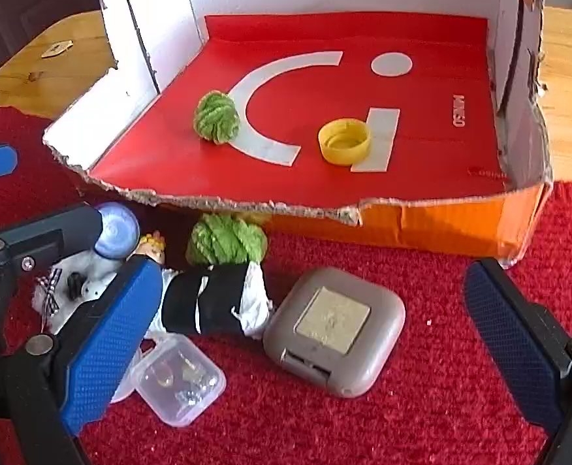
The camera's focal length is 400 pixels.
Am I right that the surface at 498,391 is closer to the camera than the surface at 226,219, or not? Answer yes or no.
Yes

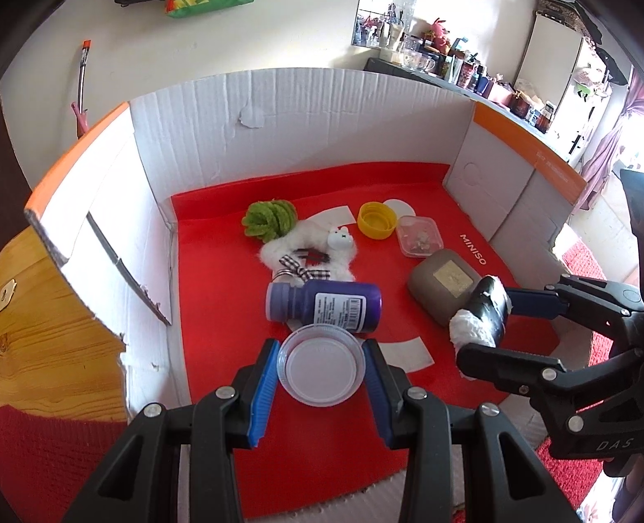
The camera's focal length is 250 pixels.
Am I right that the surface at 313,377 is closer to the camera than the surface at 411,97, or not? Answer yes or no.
Yes

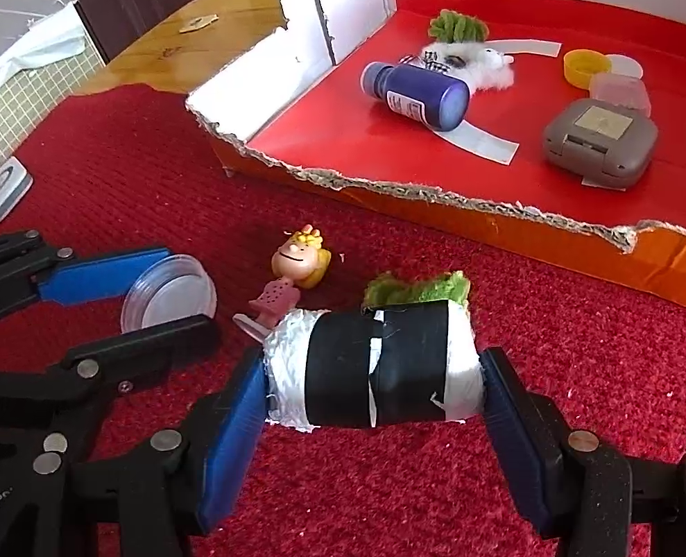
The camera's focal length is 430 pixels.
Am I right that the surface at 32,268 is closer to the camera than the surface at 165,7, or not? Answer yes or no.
Yes

